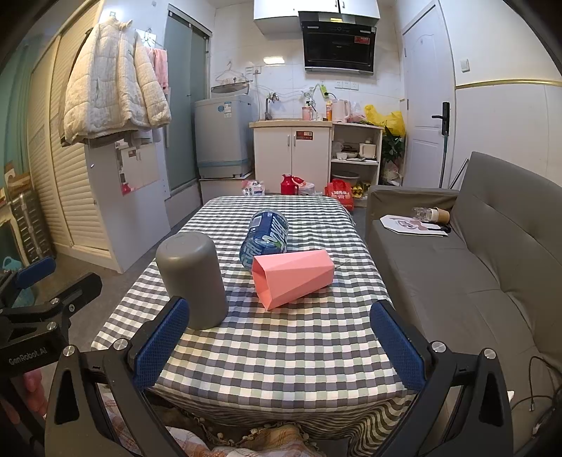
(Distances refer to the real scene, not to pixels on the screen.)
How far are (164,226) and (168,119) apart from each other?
86.5 cm

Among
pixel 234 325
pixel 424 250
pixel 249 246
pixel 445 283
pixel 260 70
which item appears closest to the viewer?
pixel 234 325

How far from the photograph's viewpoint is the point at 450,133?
100.5cm

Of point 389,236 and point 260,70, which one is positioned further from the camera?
point 260,70

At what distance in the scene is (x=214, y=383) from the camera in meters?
0.17

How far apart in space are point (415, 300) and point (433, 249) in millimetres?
362

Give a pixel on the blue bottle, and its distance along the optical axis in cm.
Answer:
(265,235), 29.7 cm

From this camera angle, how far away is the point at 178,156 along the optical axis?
1.70m

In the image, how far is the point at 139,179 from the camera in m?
1.21

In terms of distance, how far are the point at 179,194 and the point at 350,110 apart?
5.796 feet

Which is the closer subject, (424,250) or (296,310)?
(296,310)

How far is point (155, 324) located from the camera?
2.96 inches

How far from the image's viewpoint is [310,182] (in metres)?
1.97

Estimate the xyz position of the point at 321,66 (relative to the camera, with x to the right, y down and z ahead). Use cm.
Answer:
(41.6, -172.6, 167.5)

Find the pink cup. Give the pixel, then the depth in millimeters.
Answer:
(293,277), 249 millimeters

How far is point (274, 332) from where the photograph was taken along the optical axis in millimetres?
230

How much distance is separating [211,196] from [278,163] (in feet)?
2.45

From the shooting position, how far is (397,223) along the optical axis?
94.2 cm

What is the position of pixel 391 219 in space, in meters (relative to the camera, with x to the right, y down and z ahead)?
(0.548, -0.081, 0.977)

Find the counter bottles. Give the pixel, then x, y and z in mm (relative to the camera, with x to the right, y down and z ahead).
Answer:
[328,110], at (469, -1235, 1847)
